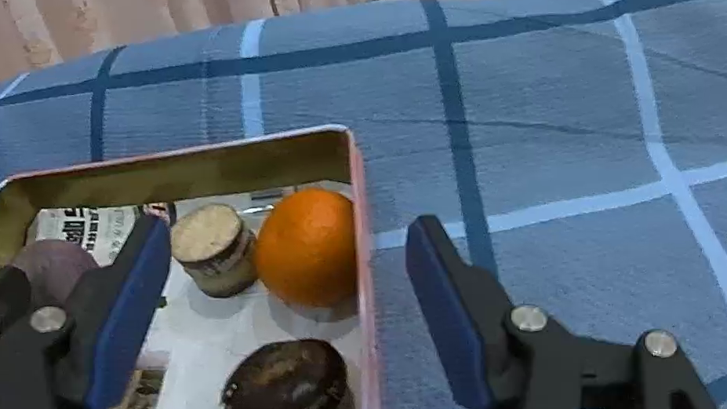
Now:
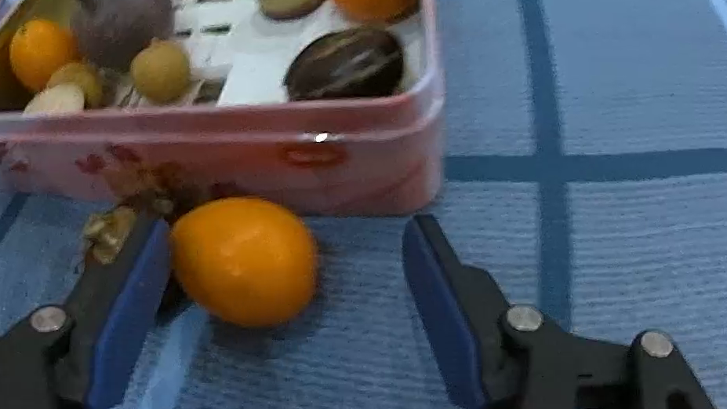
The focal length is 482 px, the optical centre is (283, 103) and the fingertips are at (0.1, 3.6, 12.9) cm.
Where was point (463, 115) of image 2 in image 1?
out of view
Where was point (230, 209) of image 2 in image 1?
out of view
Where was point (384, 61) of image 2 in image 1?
[323, 399]
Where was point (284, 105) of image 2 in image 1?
out of view
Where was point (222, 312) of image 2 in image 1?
out of view
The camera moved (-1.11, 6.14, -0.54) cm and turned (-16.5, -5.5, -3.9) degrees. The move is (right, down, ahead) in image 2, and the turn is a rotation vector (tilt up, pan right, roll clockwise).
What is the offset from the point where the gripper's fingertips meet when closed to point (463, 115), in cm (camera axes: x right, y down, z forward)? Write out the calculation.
Same point in image 1: out of view, so can't triangulate
Depth: about 16.1 cm
Right of the camera: about 6.3 cm
Down from the camera: about 0.4 cm
From the fingertips = (right, down, depth) - fingertips = (6.3, 0.4, 16.1) - (0.1, 3.6, 12.9) = (6.2, -3.2, 3.2) cm
Would closing now pinch that exact spot? no
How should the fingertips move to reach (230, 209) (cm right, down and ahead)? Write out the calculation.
Same point in image 1: out of view, so can't triangulate
Depth: about 12.2 cm
Right of the camera = (x - centre x) * depth / focal length = (230 - 283) * 12.2 / 482 = -1.3 cm
Down from the camera = (y - centre y) * depth / focal length = (209 - 103) * 12.2 / 482 = 2.7 cm
From the fingertips = (right, down, depth) - fingertips = (-1.3, 2.7, 12.2) - (0.1, 3.6, 12.9) = (-1.4, -0.9, -0.7) cm
Would closing now pinch that exact spot? maybe
